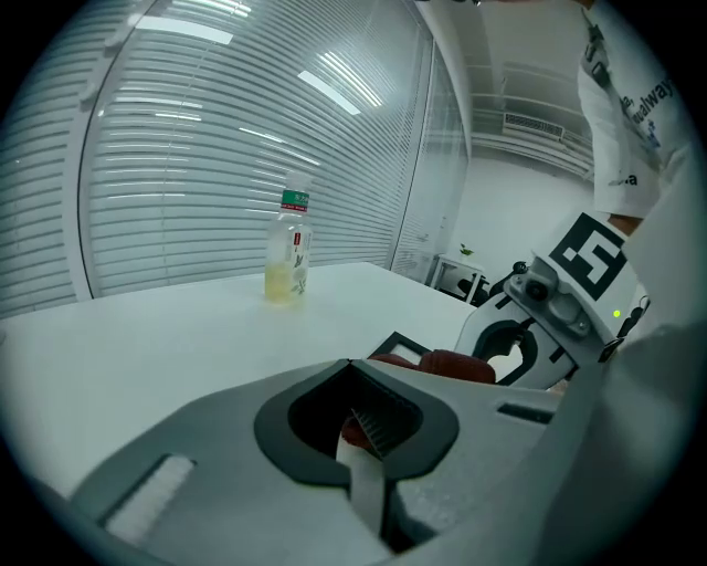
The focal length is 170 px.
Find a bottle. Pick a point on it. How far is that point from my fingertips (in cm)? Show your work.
Where the fingertips would meet: pixel (365, 357), depth ≈ 11.0 cm
Bottle: pixel (291, 230), depth ≈ 22.5 cm
Ahead = object depth − fingertip depth = 22.5 − 11.0 = 11.5 cm
Right of the fingertips ≈ -9.8 cm
Down from the fingertips ≈ -12.6 cm
Distance = √(ahead² + right² + down²) = √(11.5² + (-9.8)² + (-12.6)²) = 19.7 cm
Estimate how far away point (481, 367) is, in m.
0.110
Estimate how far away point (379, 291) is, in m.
0.414
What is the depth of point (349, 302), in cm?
32.2
